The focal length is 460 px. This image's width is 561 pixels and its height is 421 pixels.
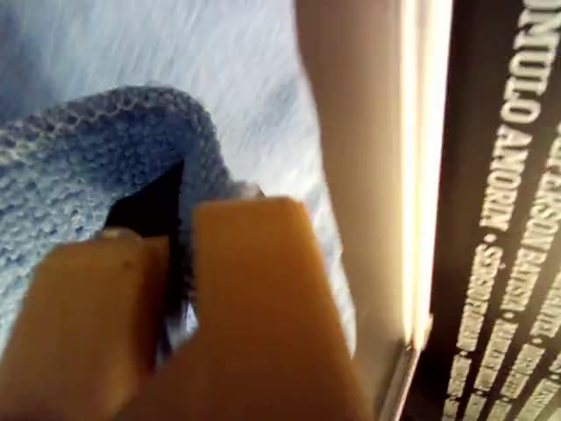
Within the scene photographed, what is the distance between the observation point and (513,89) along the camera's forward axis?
371 millimetres

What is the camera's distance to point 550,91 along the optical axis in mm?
359

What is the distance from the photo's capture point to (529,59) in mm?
346

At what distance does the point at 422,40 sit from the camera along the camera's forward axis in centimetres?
28.7

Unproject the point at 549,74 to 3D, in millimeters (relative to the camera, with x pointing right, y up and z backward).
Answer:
(221, 109, -349)

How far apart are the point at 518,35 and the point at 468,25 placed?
3.6cm

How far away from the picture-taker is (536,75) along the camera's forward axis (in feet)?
1.162

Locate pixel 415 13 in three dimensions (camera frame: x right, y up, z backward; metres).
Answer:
(0.093, 0.121, -0.273)

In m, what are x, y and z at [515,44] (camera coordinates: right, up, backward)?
(0.191, 0.129, -0.342)

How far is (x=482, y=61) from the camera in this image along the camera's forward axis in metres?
0.365

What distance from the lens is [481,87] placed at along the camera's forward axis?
0.383 meters

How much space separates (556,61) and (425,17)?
135mm

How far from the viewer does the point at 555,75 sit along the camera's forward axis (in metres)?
0.348

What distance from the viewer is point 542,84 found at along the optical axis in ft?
1.173
